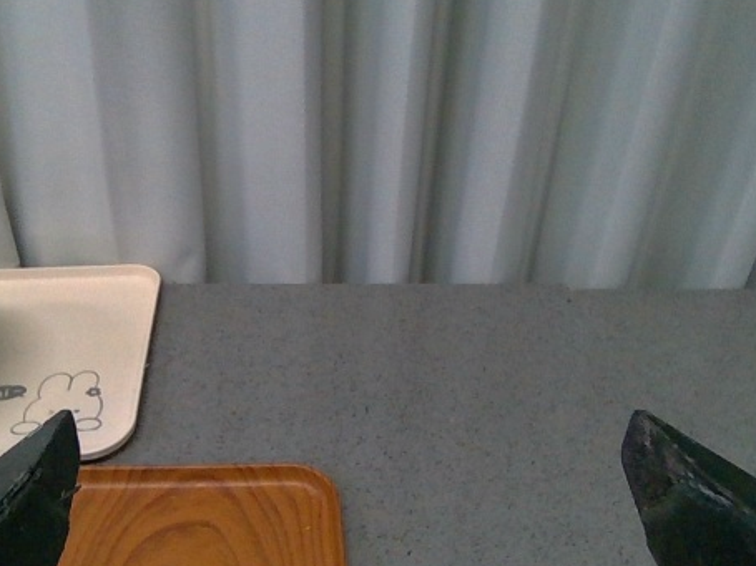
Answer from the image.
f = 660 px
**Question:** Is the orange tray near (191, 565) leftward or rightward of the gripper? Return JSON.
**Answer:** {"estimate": "left"}

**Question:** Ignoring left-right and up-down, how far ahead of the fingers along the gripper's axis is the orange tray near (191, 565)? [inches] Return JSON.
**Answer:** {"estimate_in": 7.1}

